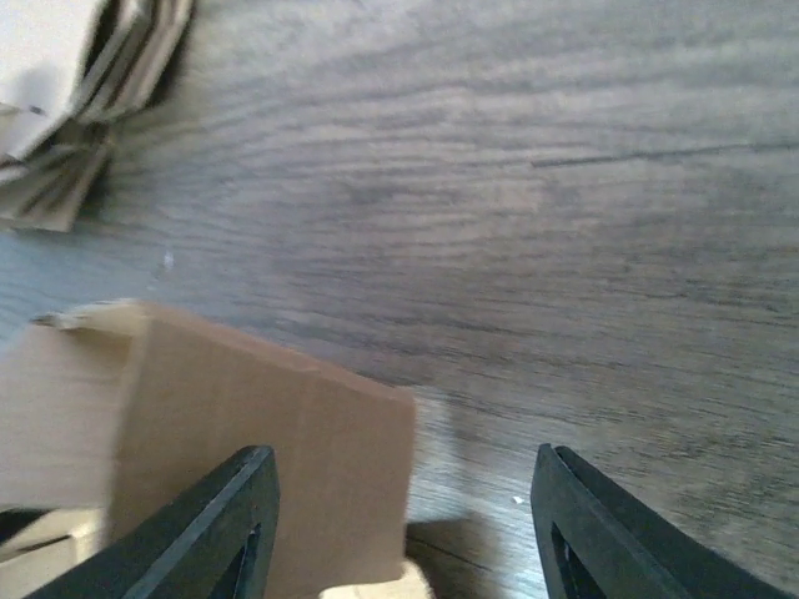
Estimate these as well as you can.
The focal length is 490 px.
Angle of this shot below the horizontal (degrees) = 57
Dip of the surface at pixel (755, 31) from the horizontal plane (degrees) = 0
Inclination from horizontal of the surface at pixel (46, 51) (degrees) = 1
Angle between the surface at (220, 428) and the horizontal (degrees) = 86
